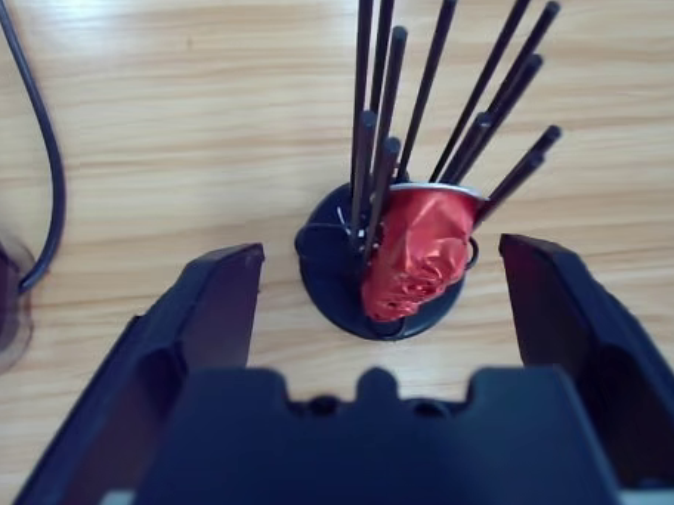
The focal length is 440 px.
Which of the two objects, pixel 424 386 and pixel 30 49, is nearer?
pixel 424 386

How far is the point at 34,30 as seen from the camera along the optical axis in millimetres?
329

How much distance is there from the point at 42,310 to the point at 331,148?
0.208m

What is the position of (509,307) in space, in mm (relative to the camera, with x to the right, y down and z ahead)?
(115, 37, 283)

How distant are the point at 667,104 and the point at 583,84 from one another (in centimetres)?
6.9

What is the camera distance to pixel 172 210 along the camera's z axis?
29.8cm

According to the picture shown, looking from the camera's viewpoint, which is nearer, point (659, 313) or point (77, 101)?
point (659, 313)

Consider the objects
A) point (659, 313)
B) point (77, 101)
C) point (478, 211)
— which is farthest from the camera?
point (77, 101)

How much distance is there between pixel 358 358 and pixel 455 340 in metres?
0.064

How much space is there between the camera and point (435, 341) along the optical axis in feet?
0.911

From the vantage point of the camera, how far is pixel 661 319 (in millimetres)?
282

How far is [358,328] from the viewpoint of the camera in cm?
27.3

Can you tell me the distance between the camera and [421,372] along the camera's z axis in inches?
10.75

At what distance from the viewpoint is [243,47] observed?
0.328m

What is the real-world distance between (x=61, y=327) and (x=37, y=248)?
2.09 inches

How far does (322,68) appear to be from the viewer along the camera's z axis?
12.77 inches

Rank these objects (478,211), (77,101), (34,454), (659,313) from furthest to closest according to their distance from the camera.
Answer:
(77,101) > (659,313) > (34,454) > (478,211)

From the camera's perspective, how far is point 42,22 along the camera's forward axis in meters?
0.330

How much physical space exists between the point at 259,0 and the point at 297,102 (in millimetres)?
89

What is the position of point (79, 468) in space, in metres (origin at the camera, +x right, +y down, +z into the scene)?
(-0.038, 0.032, 0.066)

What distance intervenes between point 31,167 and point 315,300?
205mm

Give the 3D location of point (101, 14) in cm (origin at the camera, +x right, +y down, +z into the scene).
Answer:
(-16.8, -17.1, 33.3)

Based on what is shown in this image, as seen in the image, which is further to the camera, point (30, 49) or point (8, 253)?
point (30, 49)
